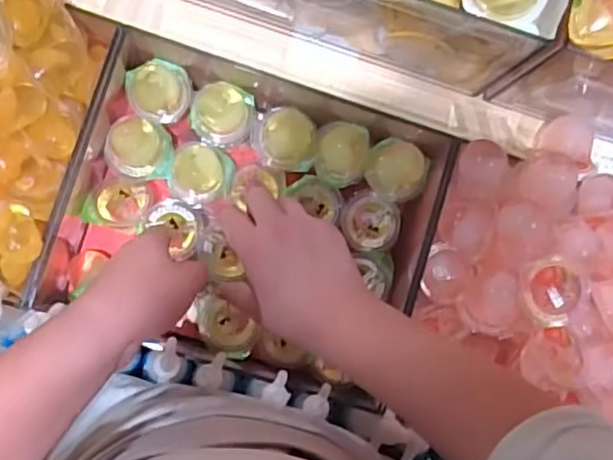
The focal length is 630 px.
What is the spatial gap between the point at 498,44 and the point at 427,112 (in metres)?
0.11

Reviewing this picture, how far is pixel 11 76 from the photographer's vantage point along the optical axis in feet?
1.56

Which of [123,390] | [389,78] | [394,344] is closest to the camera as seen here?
[394,344]

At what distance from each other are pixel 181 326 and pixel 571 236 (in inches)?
14.04

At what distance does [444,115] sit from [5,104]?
0.36m

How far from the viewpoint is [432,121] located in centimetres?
55.7

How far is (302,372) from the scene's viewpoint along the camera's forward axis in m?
0.59

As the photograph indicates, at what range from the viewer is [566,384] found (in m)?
0.50

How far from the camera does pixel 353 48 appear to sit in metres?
0.55

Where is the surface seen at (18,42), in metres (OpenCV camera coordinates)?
(-0.223, -0.146, 0.485)

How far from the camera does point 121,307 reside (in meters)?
0.38

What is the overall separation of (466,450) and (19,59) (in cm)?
42.9

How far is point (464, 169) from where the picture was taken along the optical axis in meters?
0.55

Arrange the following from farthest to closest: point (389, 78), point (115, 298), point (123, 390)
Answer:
point (389, 78)
point (123, 390)
point (115, 298)

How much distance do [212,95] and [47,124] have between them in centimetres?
14.0

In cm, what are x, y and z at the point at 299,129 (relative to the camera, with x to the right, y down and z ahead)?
(-0.7, -9.1, 57.3)

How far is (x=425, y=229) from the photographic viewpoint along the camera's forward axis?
0.57 m

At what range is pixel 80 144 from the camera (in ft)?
1.69

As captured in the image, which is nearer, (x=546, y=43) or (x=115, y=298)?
(x=115, y=298)

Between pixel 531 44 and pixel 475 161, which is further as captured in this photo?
pixel 475 161

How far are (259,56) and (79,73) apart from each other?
15.3 cm

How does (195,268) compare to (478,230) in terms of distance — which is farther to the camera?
(478,230)

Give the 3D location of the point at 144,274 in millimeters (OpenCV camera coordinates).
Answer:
(-103, 28, 400)
